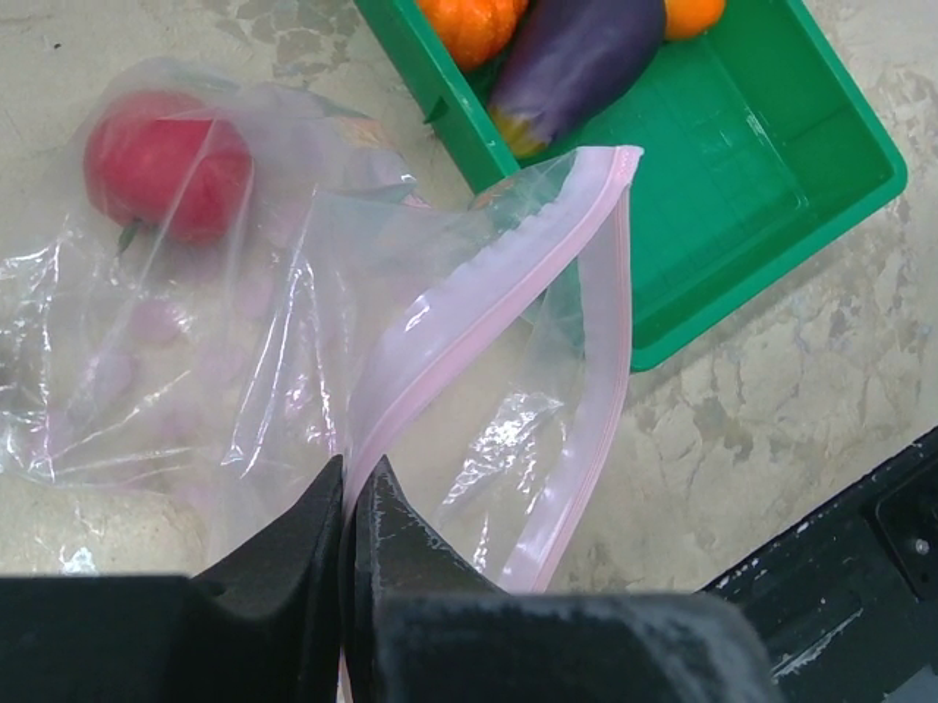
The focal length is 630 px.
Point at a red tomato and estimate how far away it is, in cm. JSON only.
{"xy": [161, 157], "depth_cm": 27.9}
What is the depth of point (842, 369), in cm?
42.6
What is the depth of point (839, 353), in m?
0.427
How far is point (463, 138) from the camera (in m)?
0.347
